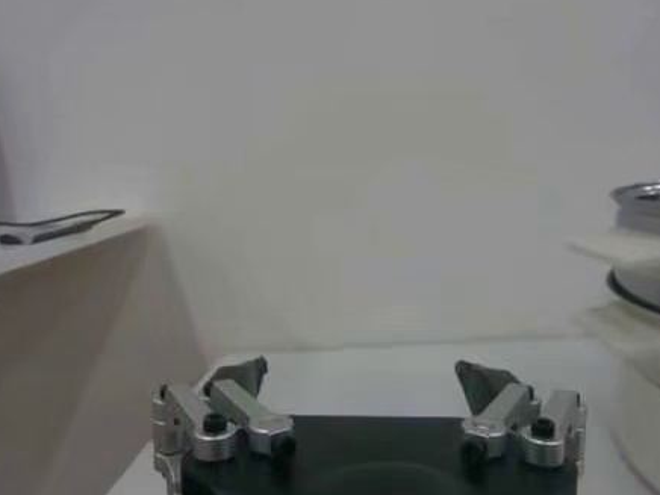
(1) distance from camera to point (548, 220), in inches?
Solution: 25 in
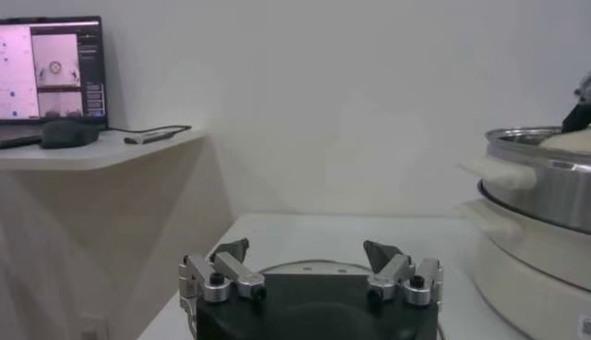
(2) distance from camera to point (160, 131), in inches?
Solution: 24 in
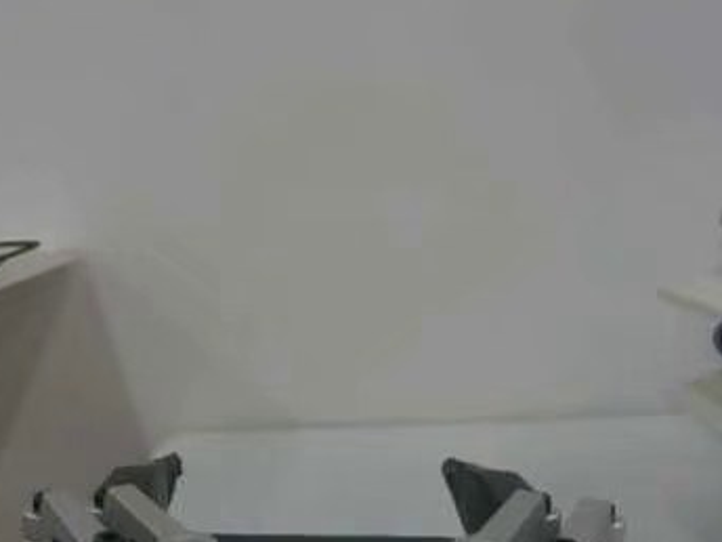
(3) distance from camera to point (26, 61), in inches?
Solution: 26 in
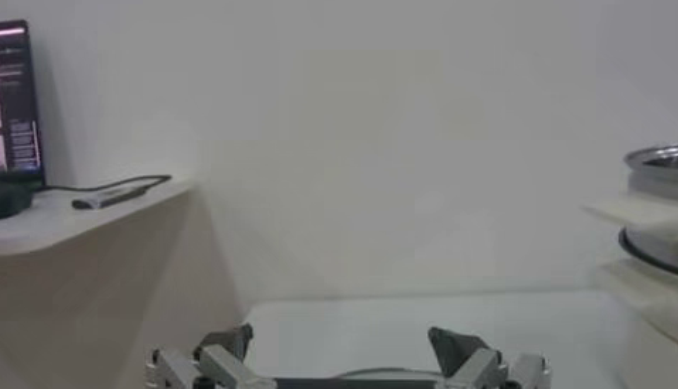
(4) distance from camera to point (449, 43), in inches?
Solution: 25 in
